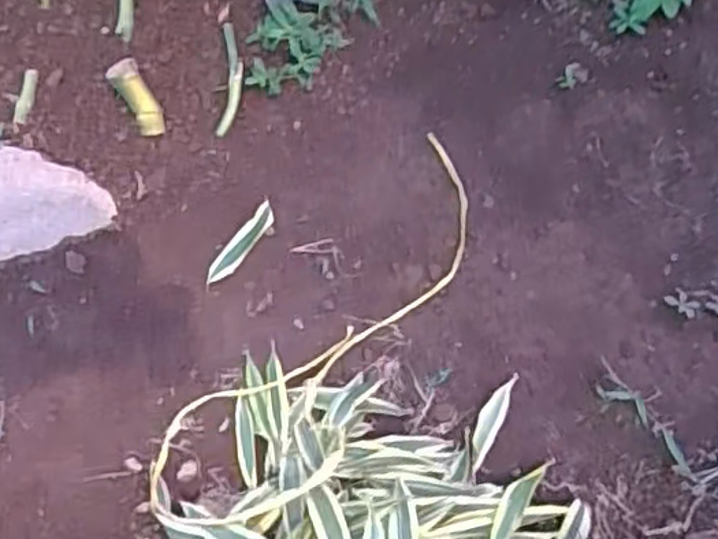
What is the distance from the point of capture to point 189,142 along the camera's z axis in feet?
3.016

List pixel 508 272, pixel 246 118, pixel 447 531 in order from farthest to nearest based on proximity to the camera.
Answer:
1. pixel 246 118
2. pixel 508 272
3. pixel 447 531

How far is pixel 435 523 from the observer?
63.8 centimetres

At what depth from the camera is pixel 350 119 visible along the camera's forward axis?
3.084 feet

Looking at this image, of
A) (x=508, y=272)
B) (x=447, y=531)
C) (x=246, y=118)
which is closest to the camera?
(x=447, y=531)

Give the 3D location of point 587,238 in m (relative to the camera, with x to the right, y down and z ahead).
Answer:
(0.232, -0.031, 0.849)

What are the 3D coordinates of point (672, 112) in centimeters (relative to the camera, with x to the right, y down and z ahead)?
(35.2, -17.6, 94.2)

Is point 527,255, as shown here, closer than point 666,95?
Yes

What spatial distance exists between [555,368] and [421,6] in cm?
49.3

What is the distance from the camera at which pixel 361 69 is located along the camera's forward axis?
96.5 cm

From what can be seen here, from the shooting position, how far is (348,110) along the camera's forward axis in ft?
3.106

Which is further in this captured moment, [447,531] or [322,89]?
[322,89]

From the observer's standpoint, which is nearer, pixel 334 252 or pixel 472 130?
pixel 334 252

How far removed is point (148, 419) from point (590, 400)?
1.300ft

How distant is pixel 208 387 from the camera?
0.770 metres

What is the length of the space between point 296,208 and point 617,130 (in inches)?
14.47

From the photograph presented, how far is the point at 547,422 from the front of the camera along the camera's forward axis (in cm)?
72.1

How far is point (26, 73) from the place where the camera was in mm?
964

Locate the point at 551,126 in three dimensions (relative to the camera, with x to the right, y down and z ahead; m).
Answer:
(0.214, -0.159, 0.928)

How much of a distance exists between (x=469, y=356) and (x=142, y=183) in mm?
393

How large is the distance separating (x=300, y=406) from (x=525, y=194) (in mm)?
337

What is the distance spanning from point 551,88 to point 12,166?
60.0 centimetres

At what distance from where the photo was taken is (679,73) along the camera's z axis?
3.173 feet
